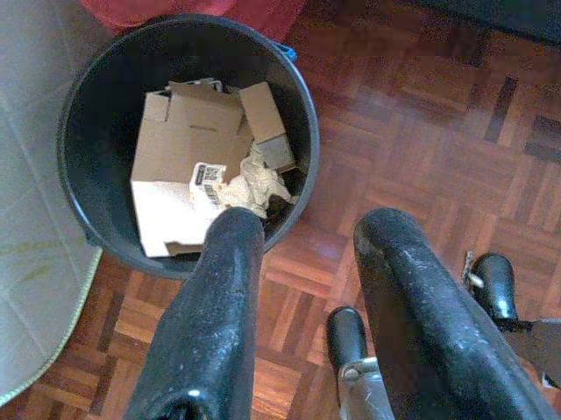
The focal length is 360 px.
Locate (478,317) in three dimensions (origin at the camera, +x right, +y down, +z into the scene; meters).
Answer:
(0.033, 0.018, 0.060)

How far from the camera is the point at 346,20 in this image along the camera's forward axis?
68.4 cm

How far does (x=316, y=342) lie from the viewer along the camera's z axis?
0.679 m

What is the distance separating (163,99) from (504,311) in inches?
24.84

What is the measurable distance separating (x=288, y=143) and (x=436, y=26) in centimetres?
42.7

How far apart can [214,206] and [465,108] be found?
503 millimetres

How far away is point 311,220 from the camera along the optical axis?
68.5cm

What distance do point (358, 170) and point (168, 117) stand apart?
0.366 m

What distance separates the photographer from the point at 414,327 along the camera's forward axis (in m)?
0.062

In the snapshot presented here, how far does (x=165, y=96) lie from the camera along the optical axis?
1.500 ft

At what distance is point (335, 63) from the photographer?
2.253 ft

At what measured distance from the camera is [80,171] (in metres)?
0.428

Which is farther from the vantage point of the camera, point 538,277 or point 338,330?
point 538,277

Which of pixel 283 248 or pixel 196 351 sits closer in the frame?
pixel 196 351

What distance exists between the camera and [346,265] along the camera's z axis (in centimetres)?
67.7

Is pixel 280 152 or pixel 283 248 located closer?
pixel 280 152

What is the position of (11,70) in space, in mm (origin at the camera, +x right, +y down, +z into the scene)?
(-299, -158, 389)
